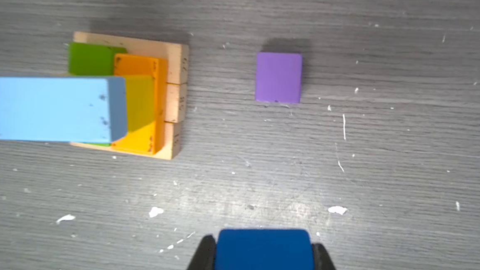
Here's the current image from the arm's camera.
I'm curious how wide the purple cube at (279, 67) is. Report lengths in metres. 0.029 m.
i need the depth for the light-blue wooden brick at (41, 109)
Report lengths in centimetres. 13.1 cm.
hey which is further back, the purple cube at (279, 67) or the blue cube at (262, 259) The purple cube.
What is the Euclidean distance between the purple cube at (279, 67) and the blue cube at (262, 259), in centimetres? 11.8 cm.
